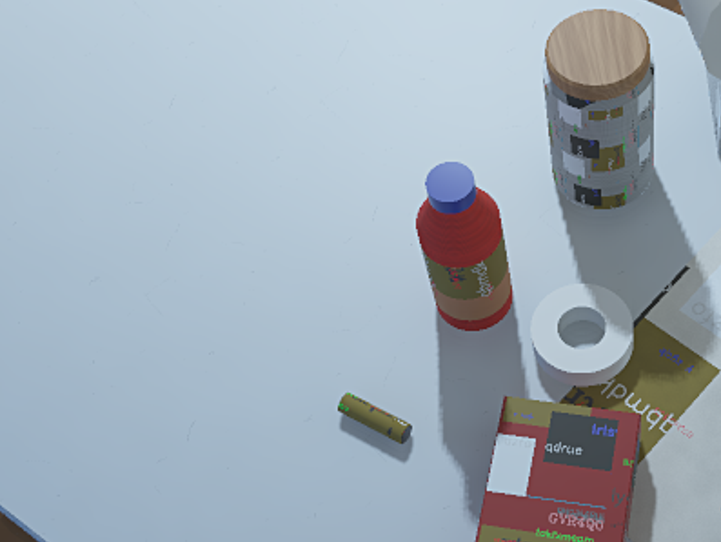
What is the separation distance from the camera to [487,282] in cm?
88.0

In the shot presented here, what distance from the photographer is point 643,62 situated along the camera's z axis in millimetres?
847

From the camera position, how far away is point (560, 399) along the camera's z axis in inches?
35.00

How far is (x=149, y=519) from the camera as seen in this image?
0.90 meters
